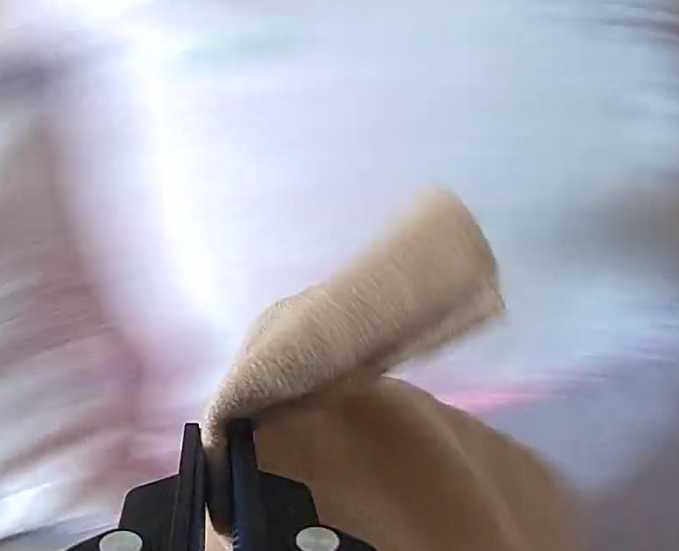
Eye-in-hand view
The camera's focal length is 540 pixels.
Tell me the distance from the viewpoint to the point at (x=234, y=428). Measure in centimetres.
10.9 cm
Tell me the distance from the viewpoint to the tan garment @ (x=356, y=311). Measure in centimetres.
12.3 cm
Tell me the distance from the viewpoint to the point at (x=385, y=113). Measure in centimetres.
23.6 cm
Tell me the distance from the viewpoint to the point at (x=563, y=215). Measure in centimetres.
24.9 cm
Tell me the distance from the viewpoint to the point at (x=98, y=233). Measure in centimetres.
27.9 cm
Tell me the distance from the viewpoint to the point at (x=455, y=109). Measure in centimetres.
23.4 cm
